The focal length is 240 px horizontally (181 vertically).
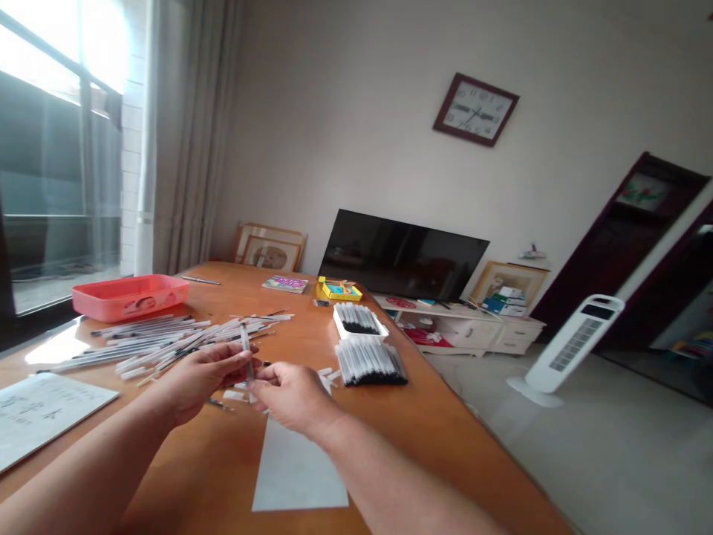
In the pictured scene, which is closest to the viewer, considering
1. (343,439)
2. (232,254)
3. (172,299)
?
(343,439)

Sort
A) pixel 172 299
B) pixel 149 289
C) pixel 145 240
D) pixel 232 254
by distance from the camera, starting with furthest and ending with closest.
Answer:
1. pixel 232 254
2. pixel 145 240
3. pixel 149 289
4. pixel 172 299

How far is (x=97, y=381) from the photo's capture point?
325 mm

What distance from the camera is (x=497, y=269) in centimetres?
262.9

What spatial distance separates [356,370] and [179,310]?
507 mm

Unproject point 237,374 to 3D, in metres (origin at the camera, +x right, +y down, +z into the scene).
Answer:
(-0.181, 0.215, 0.335)

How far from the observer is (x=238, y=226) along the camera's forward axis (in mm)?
1739

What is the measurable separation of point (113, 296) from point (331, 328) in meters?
0.60

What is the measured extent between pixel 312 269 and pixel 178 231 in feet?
3.02

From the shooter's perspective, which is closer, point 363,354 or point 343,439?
point 343,439

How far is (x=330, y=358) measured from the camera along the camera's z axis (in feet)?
1.70

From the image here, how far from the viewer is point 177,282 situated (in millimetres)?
681

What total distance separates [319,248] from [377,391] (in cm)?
146.9

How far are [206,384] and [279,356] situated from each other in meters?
0.23

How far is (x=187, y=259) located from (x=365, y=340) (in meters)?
1.16

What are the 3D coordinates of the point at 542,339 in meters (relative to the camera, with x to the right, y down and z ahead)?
(1.923, 1.006, 2.632)

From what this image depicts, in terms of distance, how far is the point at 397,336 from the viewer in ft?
2.43

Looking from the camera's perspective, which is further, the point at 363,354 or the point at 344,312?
the point at 344,312

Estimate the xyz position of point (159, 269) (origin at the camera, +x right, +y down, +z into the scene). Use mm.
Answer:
(-954, 14, 1064)

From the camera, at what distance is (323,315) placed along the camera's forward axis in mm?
776

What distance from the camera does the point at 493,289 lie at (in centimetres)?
255.8

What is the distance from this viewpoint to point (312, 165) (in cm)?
184.5
